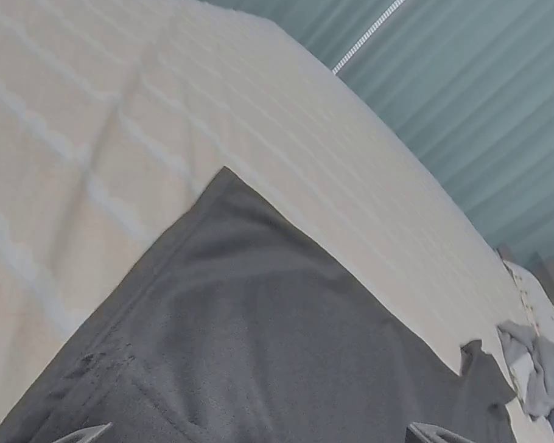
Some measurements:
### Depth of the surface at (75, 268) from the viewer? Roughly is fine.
It's roughly 6 inches from the lens.

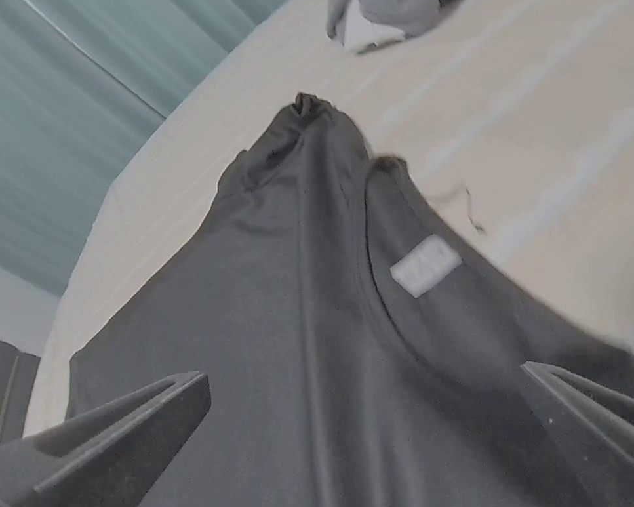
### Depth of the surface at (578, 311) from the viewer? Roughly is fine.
It's roughly 5 inches from the lens.

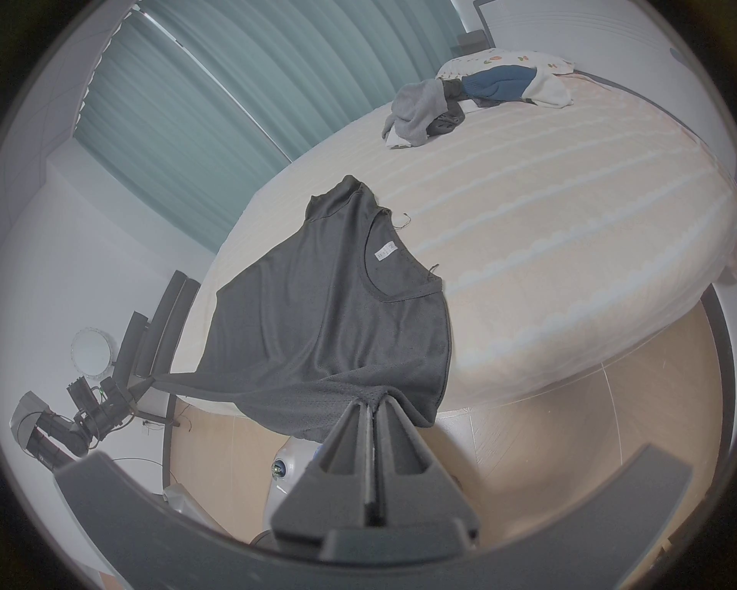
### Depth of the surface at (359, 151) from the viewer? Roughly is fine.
It's roughly 23 inches from the lens.

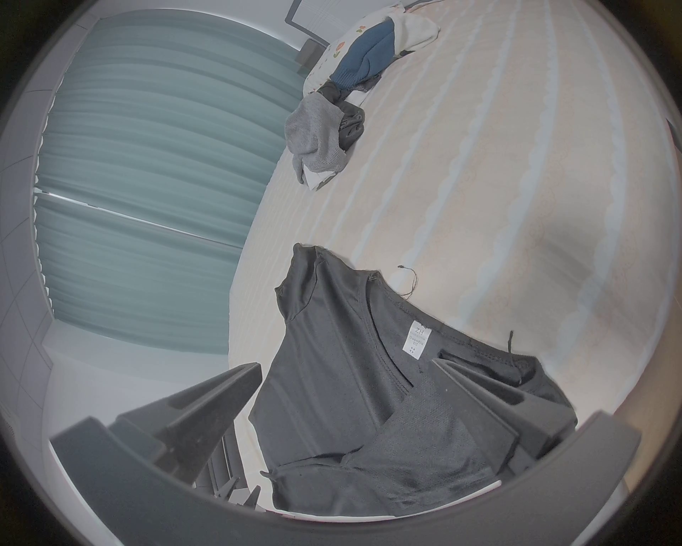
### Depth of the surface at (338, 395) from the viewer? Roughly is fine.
It's roughly 8 inches from the lens.

